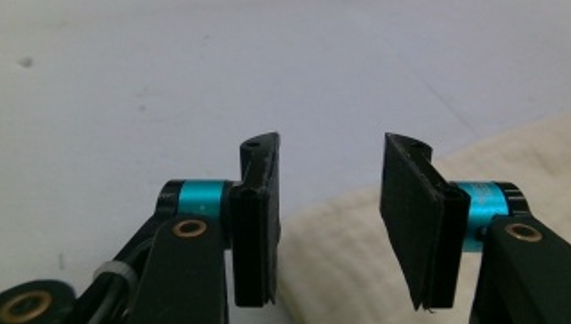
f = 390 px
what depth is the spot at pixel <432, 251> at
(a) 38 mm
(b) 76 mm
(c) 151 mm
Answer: b
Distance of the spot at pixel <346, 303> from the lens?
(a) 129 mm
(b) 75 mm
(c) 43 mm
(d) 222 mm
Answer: a
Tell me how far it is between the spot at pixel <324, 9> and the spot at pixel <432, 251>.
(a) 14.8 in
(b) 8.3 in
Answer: b
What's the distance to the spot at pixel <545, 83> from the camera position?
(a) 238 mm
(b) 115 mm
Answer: a
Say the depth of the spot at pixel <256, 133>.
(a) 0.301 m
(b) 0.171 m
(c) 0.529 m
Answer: b
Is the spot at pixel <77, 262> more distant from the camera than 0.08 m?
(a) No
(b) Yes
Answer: b
